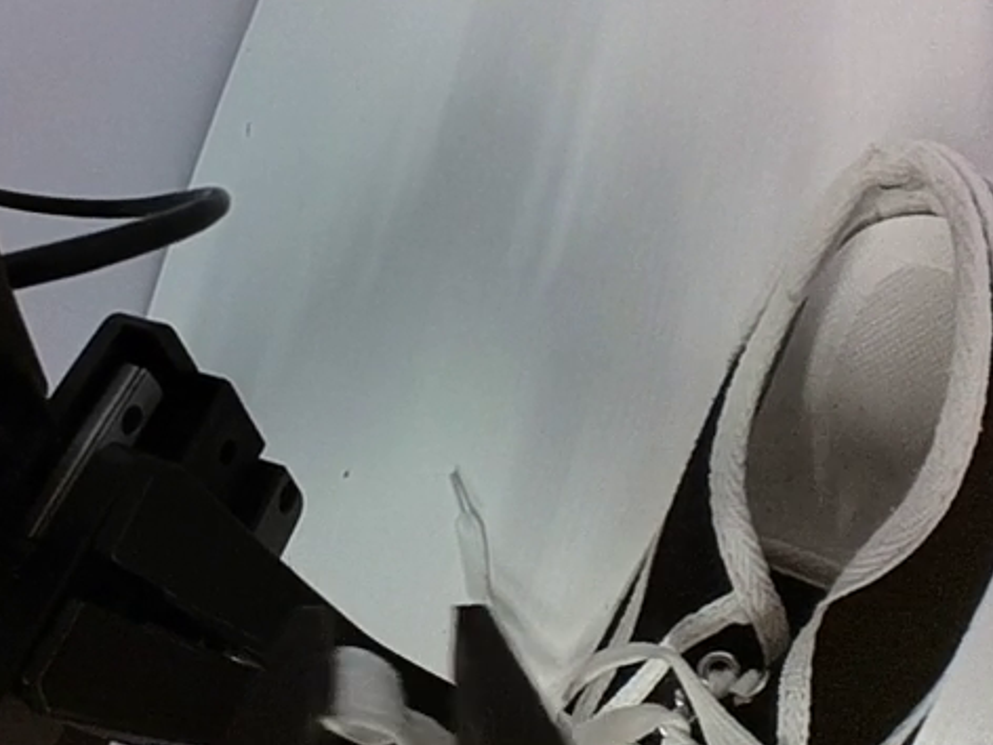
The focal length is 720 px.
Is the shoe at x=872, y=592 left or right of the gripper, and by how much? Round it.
Right by 3 inches.

